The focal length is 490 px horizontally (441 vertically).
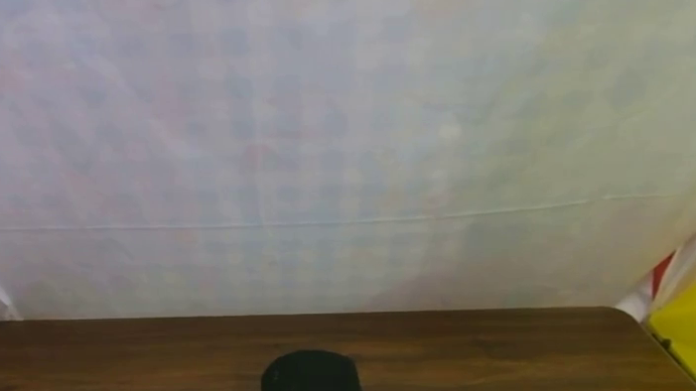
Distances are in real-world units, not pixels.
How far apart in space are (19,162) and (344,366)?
44.7cm

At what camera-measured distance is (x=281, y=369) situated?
548 millimetres

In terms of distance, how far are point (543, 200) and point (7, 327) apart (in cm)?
78.9

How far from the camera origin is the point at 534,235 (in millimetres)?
689

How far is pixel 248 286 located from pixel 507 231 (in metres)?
0.343

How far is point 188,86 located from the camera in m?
0.460

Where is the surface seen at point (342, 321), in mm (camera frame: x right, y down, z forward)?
(-7, 216, 751)

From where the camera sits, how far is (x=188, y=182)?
20.87 inches

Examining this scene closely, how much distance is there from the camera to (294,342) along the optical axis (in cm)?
70.0

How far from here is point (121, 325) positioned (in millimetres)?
693

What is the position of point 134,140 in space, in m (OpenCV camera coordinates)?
(-0.219, -0.066, 0.486)

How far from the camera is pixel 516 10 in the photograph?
485mm

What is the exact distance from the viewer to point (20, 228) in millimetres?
545

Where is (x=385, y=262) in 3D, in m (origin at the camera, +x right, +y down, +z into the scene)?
(0.049, 0.100, 0.671)

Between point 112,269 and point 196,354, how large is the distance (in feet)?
0.608

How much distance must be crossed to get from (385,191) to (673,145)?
0.309 m

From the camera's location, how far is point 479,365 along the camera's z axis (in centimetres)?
69.1
